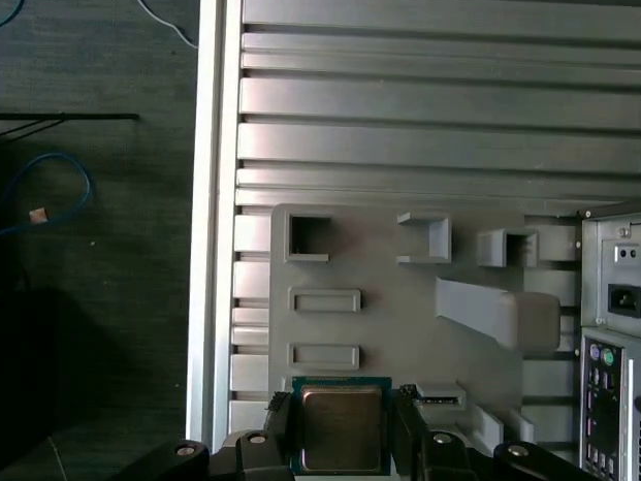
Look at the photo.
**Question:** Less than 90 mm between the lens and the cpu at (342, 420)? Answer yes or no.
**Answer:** No.

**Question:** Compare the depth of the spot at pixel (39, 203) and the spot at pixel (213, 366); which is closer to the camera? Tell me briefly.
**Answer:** Looks like the spot at pixel (213, 366).

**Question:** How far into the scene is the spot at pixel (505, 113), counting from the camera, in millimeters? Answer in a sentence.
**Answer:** Its depth is about 364 mm.

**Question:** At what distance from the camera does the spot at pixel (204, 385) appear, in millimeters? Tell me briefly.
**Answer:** Maybe 348 mm.

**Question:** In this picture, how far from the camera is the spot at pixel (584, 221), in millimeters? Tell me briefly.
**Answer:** About 352 mm.

